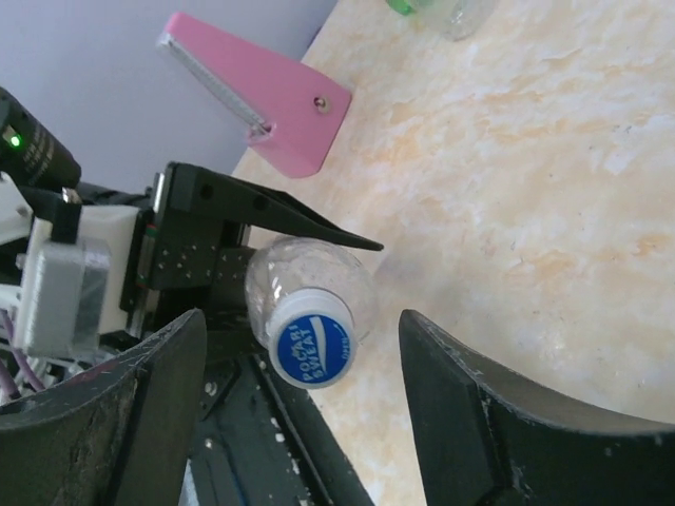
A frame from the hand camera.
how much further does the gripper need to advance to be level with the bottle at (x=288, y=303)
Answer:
1.0 cm along the approach axis.
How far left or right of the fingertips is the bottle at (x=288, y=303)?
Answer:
Estimate: 0.5 cm left.
